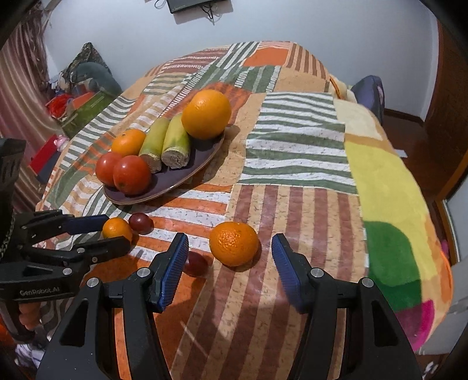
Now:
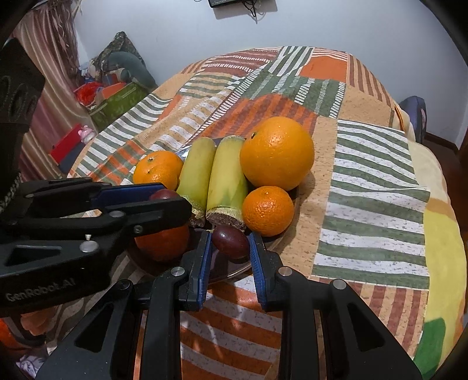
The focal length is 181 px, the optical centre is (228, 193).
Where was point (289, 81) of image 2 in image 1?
[232, 71]
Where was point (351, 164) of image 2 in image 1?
[271, 117]
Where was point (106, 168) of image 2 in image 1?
[87, 157]
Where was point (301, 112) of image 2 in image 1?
[240, 93]
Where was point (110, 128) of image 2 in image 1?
[86, 127]
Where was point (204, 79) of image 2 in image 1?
[164, 79]
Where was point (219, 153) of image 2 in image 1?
[171, 123]
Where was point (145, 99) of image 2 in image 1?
[115, 101]
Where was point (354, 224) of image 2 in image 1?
[272, 152]
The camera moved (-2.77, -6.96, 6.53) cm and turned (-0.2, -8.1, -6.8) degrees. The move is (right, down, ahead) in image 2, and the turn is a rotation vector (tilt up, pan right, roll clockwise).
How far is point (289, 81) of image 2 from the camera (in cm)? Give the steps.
Same point in image 1: (232, 71)
Lens distortion: too large to triangulate
Depth ≈ 32.2 cm
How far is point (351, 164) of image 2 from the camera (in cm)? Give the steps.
Same point in image 1: (271, 117)
Lens distortion: too large to triangulate
Depth ≈ 16.8 cm
